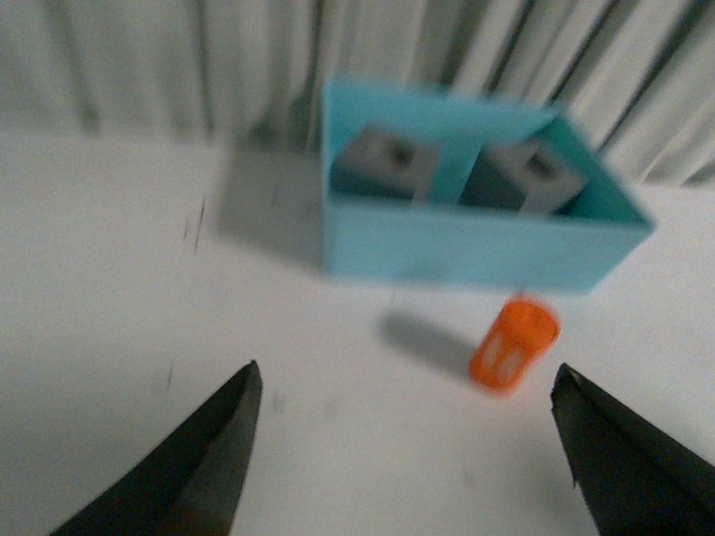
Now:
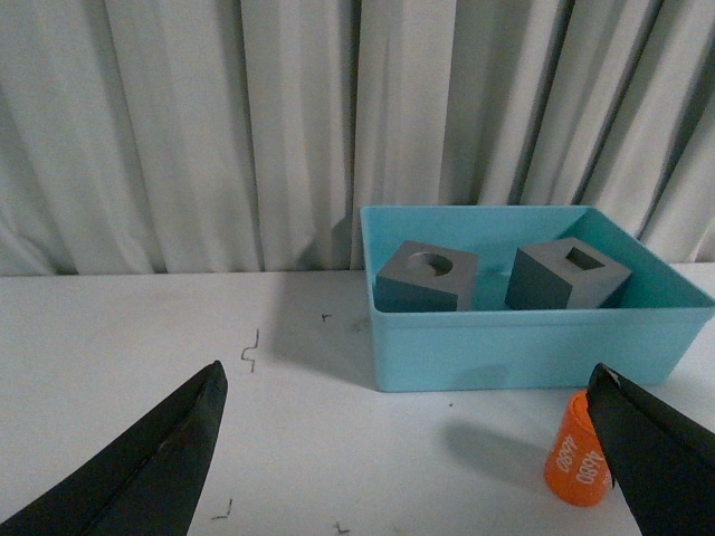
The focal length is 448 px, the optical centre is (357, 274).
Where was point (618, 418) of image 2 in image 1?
on the gripper
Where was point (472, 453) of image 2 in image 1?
[406, 342]
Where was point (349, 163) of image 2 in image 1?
[315, 21]
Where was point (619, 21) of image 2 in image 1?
out of view
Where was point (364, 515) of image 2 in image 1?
[300, 390]
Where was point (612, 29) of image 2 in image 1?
out of view
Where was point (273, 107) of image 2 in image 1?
out of view
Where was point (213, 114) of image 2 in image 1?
out of view
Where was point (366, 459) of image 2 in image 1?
[306, 340]
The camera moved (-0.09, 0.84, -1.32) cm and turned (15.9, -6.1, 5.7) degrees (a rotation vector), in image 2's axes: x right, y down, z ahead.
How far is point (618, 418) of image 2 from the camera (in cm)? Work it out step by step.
In image 1: it moves with the camera, so can't triangulate
Depth: about 9.0 cm
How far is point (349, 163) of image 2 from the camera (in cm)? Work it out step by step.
In image 1: (315, 21)
Lens distortion: small
Without the rotation = (315, 21) rotated by (-15.9, 6.1, -5.7) degrees = (348, 169)
Disparity in y = 169 - 163 = 6 px, too small to triangulate
Depth: about 54.8 cm
